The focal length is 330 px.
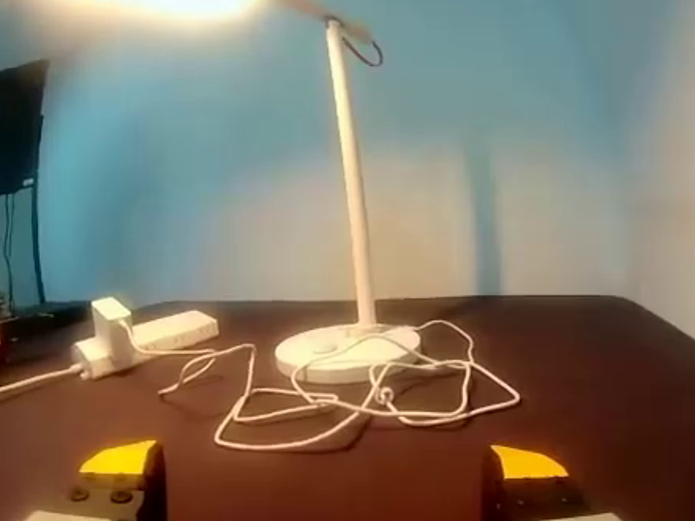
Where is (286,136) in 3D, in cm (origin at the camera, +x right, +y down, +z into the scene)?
(-13.8, -29.6, 74.3)

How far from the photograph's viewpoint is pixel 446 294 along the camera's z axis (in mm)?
620

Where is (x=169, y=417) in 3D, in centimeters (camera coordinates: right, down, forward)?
(-13.6, 11.8, 20.9)

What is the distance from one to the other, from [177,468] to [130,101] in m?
1.391

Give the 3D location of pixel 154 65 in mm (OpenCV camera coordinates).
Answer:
(-701, -766, 948)

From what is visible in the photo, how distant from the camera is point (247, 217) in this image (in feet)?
2.646

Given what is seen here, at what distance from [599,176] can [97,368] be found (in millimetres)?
815

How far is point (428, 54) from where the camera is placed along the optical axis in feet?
1.936

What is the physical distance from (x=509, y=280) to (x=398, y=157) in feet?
1.043

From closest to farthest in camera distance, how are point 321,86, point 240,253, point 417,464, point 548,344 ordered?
point 417,464, point 548,344, point 321,86, point 240,253

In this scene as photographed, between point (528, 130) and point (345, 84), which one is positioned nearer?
point (345, 84)

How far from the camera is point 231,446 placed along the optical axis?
0.565 ft

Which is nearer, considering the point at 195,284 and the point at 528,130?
the point at 528,130

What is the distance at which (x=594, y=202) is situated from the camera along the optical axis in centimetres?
48.7

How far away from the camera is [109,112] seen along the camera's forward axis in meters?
1.100

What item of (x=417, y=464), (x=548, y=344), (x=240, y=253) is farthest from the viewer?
(x=240, y=253)

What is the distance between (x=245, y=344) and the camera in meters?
0.380

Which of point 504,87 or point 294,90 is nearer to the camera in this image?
point 504,87

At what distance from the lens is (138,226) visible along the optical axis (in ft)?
3.344

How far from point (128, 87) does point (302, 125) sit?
940mm

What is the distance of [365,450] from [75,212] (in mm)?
1856

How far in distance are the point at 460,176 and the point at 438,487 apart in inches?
22.24

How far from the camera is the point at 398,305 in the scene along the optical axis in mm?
582
